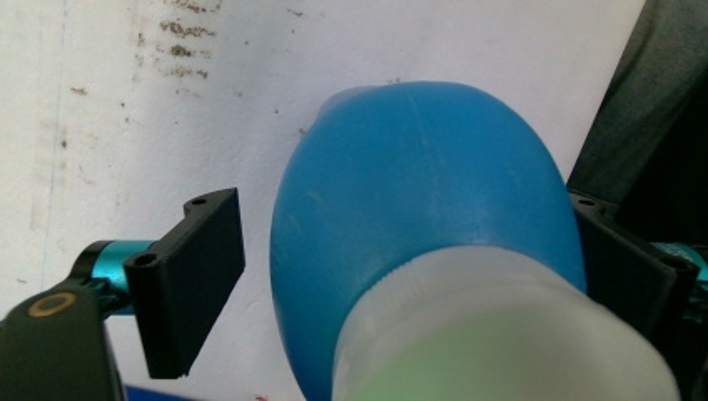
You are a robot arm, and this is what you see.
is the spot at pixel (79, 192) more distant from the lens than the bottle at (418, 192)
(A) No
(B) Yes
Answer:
B
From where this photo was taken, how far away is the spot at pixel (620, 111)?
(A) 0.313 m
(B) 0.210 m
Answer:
A
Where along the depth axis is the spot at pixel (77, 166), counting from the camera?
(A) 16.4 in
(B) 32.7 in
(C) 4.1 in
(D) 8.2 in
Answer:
D
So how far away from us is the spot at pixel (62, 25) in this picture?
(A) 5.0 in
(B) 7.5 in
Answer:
B
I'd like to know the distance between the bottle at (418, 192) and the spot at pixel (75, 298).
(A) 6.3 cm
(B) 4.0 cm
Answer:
A
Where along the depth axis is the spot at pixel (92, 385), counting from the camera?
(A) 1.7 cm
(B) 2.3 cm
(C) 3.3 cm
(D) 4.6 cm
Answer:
D
